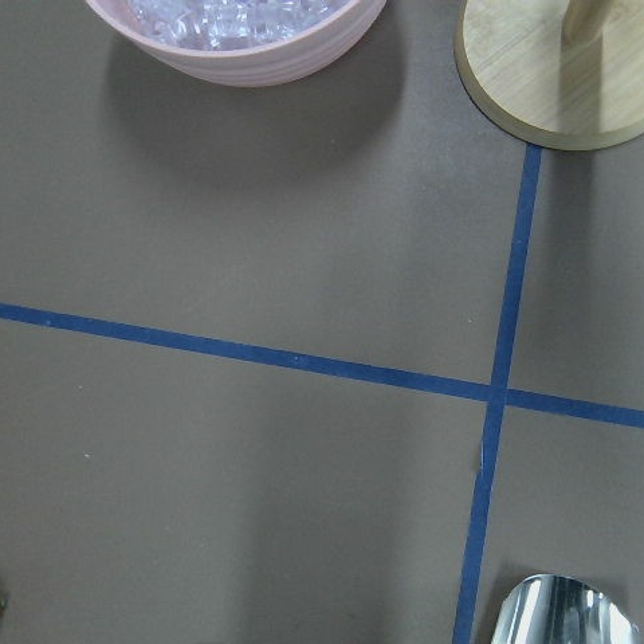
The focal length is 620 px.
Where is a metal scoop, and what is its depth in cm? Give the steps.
Location: (552, 609)
Endpoints: (501, 609), (619, 609)
Span in the image = 619 - 501 = 118 px
True span ~ 6.3 cm
Distance from the camera = focal length * true span / span in the image = 620 * 6.3 / 118 = 33.1 cm
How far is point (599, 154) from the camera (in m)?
0.388
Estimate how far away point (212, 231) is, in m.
0.403
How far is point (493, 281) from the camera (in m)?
0.382
